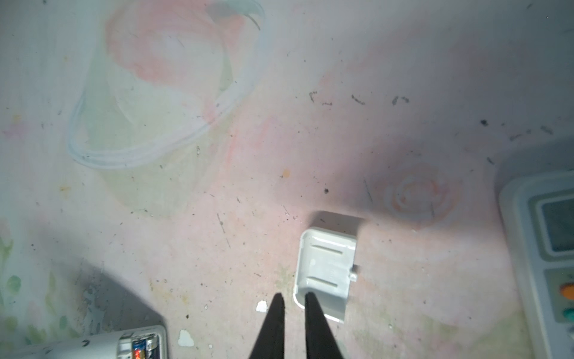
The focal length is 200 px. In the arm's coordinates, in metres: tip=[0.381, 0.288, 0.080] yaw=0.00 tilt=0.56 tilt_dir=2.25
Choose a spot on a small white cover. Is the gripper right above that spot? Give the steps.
Small white cover: at (326, 267)
Spot straight below the gripper: (317, 261)
Error right in the picture ≈ 0.006 m
Error up in the picture ≈ -0.004 m
Picture right, in the arm's axes = (cos(yaw), sin(yaw)) = (cos(0.00), sin(0.00)) = (1.000, 0.000)
Picture up, in the arm's axes = (-sin(yaw), cos(yaw)) = (0.000, 1.000)
Move = error right · picture right + error up · picture up = 0.006 · (1.000, 0.000) + (-0.004) · (0.000, 1.000) = (0.006, -0.004) m
New position = tip + move = (0.381, 0.288) + (0.006, -0.004) = (0.387, 0.284) m
Distance to move = √(0.006² + (-0.004)²) = 0.007 m
Lined up (within 0.02 m)? 0.007 < 0.02, so yes
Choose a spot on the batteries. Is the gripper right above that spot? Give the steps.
Batteries: at (143, 345)
Spot straight below the gripper: (317, 261)
Error right in the picture ≈ -0.175 m
Error up in the picture ≈ -0.099 m
Picture right, in the arm's axes = (cos(yaw), sin(yaw)) = (cos(0.00), sin(0.00)) = (1.000, 0.000)
Picture up, in the arm's axes = (-sin(yaw), cos(yaw)) = (0.000, 1.000)
Move = error right · picture right + error up · picture up = -0.175 · (1.000, 0.000) + (-0.099) · (0.000, 1.000) = (-0.175, -0.099) m
New position = tip + move = (0.381, 0.288) + (-0.175, -0.099) = (0.206, 0.189) m
Distance to move = √((-0.175)² + (-0.099)²) = 0.201 m
Lined up (within 0.02 m)? 0.201 ≥ 0.02, so no
